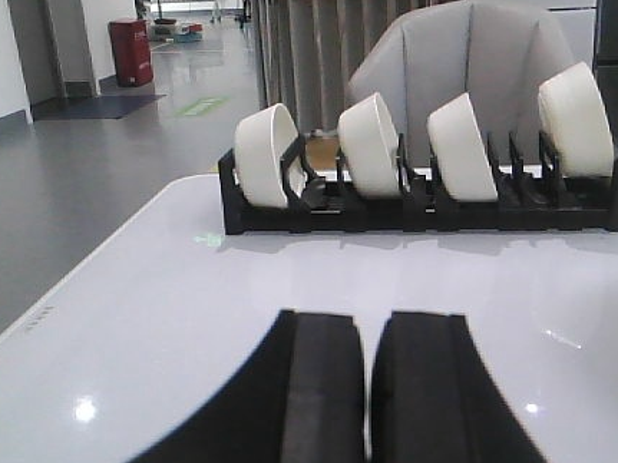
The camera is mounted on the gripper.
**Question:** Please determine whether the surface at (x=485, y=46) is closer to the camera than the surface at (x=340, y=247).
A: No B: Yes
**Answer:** A: No

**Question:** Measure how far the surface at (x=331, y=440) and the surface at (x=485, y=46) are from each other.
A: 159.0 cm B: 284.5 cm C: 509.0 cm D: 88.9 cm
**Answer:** A: 159.0 cm

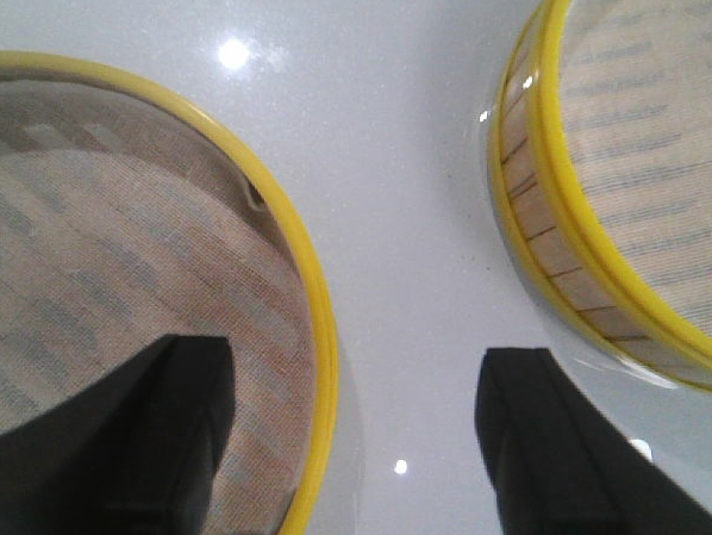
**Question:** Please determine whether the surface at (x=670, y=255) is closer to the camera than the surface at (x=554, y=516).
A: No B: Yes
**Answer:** A: No

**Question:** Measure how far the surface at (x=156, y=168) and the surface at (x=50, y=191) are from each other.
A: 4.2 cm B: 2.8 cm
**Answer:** A: 4.2 cm

